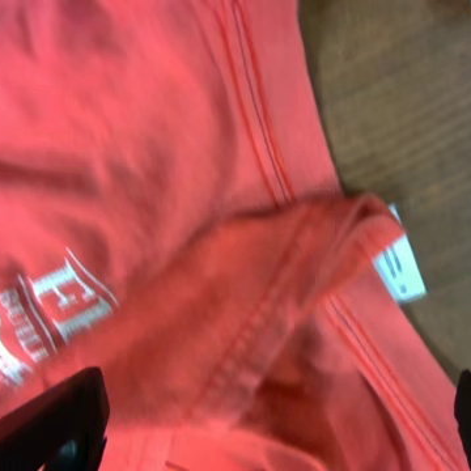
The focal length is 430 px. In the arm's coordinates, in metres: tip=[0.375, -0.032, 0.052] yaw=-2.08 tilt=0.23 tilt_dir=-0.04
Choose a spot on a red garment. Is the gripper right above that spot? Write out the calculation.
Red garment: at (101, 138)
Where the gripper would land: (306, 305)
Offset right in the image ≈ -0.075 m
Offset up in the image ≈ 0.054 m
Image right, in the arm's axes = (cos(yaw), sin(yaw)) = (cos(-2.08), sin(-2.08)) = (-0.487, -0.873)
Image up, in the arm's axes = (-sin(yaw), cos(yaw)) = (0.873, -0.487)
Move = offset right * image right + offset up * image up = -0.075 * (-0.487, -0.873) + 0.054 * (0.873, -0.487) = (0.084, 0.039) m
Goal = tip + move = (0.375, -0.032) + (0.084, 0.039) = (0.459, 0.007) m
Length of the move = sqrt(0.084^2 + 0.039^2) = 0.093 m
Lined up (within 0.02 m)? 0.093 >= 0.02, so no
